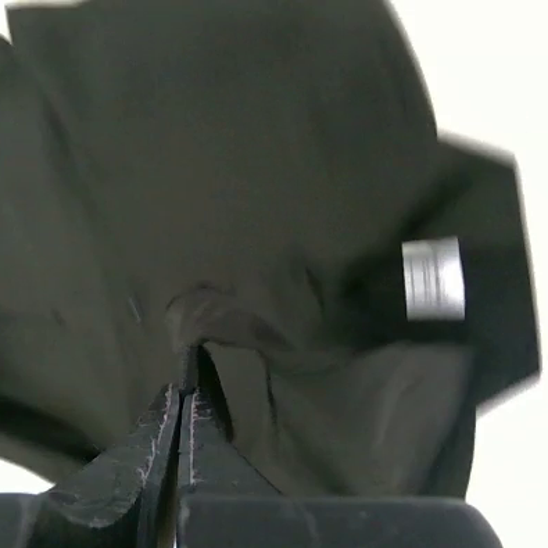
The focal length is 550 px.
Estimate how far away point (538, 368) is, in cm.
31.5
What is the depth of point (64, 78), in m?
0.444
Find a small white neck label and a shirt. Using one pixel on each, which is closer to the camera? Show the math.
Small white neck label: at (432, 278), depth ≈ 33.3 cm
Shirt: at (96, 236), depth ≈ 46.2 cm
Depths: 33.3 < 46.2
Closer: small white neck label
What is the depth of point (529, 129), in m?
0.297
